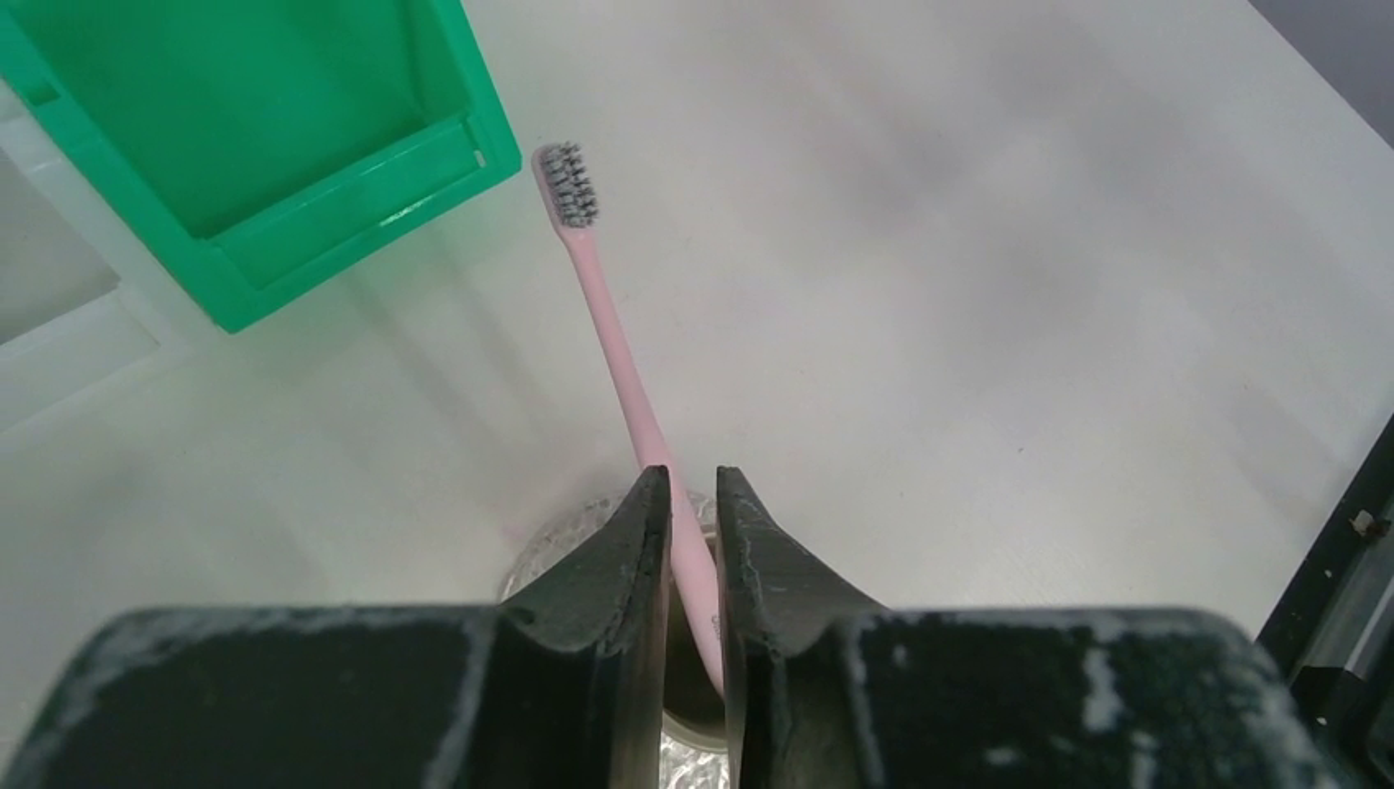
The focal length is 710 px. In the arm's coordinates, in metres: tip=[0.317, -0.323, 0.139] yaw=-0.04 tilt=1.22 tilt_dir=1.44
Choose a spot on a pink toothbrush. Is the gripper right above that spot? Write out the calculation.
Pink toothbrush: at (567, 196)
Where the gripper would land: (615, 551)
Error right in the image ≈ -0.030 m
Error up in the image ≈ 0.066 m
Image right, in the arm's axes = (cos(yaw), sin(yaw)) = (cos(-0.04), sin(-0.04)) = (0.999, -0.040)
Image up, in the arm's axes = (-sin(yaw), cos(yaw)) = (0.040, 0.999)
Move = error right × image right + error up × image up = -0.030 × (0.999, -0.040) + 0.066 × (0.040, 0.999) = (-0.027, 0.067) m
Goal = tip + move = (0.317, -0.323) + (-0.027, 0.067) = (0.290, -0.256) m
Length of the move = √((-0.027)² + 0.067²) = 0.072 m
Lined up (within 0.02 m)? 0.072 ≥ 0.02, so no
